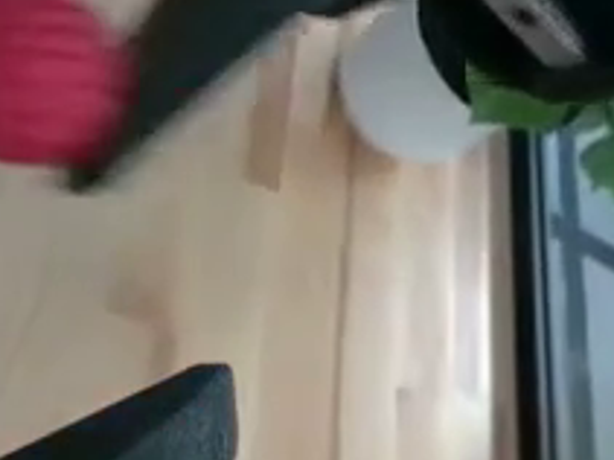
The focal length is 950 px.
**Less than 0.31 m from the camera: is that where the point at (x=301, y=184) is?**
no

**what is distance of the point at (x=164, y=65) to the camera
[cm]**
12.7

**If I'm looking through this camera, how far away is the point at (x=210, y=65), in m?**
0.130

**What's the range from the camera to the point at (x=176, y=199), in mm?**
479

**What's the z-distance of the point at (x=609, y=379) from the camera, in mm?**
2051

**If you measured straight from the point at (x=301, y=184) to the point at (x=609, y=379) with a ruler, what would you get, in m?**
1.702

